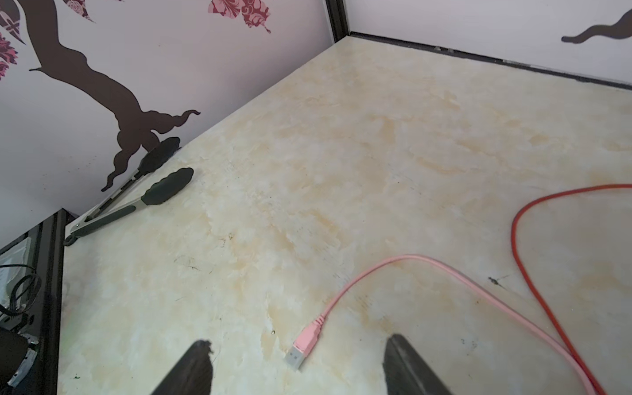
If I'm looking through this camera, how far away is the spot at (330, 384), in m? Somewhere near 0.260 m.
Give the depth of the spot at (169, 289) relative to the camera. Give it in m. The camera is 0.369 m from the spot at (169, 289).
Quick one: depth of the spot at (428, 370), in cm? It's 8.0 cm away.
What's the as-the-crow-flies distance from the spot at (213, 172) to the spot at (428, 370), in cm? About 47.8 cm apart.
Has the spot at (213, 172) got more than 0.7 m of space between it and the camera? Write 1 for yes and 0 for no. 0
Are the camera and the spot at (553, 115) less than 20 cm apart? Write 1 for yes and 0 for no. 0
